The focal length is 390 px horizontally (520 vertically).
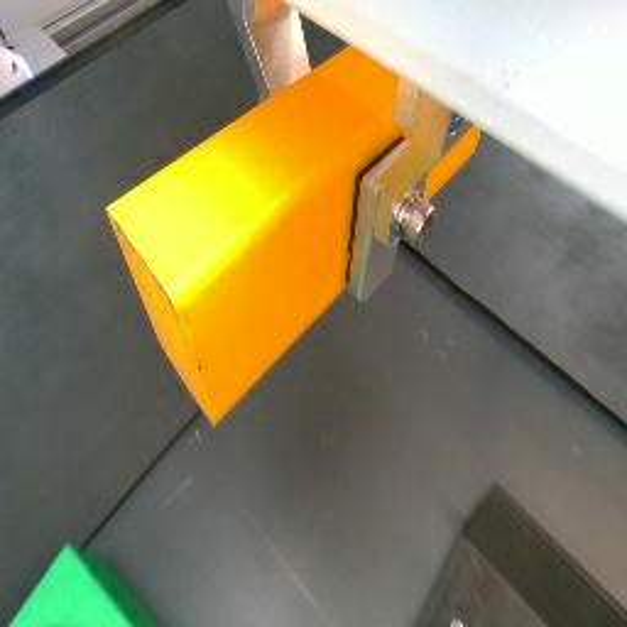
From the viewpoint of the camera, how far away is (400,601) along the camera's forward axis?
0.28 metres

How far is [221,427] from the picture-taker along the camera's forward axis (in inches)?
13.01

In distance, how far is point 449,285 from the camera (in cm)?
38.7

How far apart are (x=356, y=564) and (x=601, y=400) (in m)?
0.23

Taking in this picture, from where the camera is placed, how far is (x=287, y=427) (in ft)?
1.08

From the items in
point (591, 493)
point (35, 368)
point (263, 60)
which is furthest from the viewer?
point (591, 493)

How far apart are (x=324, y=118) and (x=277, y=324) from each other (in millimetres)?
50

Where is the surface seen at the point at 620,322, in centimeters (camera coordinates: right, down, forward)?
(26.2, 0.4, 31.6)

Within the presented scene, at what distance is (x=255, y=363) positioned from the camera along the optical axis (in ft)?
0.41

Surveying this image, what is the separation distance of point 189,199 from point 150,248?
0.60 inches

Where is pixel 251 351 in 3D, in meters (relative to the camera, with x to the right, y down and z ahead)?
(-0.017, 0.008, 0.120)

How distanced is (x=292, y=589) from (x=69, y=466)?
0.18 m

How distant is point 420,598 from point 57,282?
0.31m

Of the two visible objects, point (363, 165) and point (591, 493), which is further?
point (591, 493)

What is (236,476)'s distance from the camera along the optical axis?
1.029 feet

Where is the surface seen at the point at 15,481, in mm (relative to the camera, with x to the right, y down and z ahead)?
(-200, 85, 262)

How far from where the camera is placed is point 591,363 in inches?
12.88

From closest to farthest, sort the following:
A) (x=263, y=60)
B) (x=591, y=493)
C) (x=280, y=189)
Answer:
(x=280, y=189) < (x=263, y=60) < (x=591, y=493)

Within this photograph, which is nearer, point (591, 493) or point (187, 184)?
point (187, 184)

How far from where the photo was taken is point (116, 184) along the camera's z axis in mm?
282

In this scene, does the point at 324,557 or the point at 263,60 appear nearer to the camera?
the point at 263,60

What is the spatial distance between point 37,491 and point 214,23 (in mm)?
300

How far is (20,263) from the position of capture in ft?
0.83
